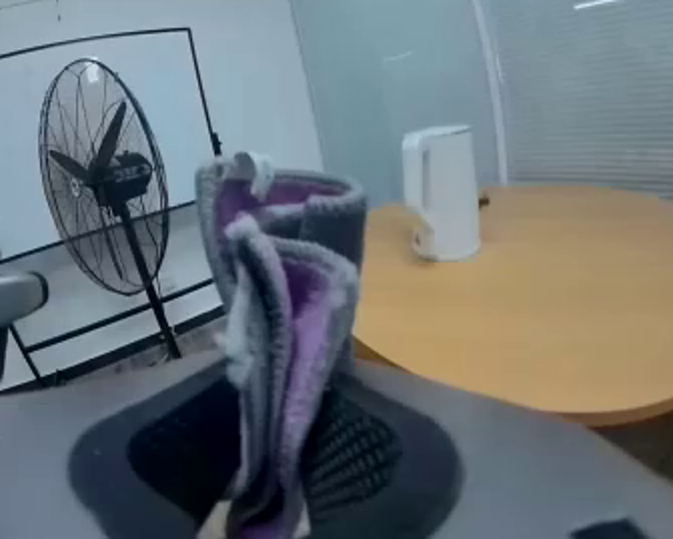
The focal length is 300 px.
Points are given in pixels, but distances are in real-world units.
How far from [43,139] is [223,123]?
1009 mm

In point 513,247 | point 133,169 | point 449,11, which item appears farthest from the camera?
point 449,11

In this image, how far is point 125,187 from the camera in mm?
809

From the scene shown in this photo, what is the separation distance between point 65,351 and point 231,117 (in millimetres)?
1776

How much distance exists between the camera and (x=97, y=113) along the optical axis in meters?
0.864

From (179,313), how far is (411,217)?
1548 mm

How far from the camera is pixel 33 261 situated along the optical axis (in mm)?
1142

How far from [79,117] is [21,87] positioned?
46.5 centimetres

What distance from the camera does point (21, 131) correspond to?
81.9 centimetres

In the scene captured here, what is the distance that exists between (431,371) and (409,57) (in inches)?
52.27

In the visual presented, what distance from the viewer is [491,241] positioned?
0.672 metres

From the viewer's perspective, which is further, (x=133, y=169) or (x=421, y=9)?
(x=421, y=9)

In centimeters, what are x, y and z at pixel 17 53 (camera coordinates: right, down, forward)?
(-146.6, -92.9, 67.4)

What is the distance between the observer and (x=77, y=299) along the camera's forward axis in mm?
1358

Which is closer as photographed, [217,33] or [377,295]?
[377,295]

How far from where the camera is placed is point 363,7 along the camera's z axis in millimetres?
1149

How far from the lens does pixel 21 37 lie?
727 millimetres

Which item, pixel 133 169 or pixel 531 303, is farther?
pixel 133 169

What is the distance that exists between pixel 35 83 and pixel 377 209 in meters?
1.656

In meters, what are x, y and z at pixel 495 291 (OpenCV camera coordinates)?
(0.265, 0.044, 0.504)

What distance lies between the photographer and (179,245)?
64.66 inches

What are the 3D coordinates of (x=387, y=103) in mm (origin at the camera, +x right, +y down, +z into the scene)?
(279, -801, 1353)

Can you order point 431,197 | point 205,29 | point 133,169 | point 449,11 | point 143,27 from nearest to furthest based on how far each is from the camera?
point 431,197, point 133,169, point 449,11, point 143,27, point 205,29
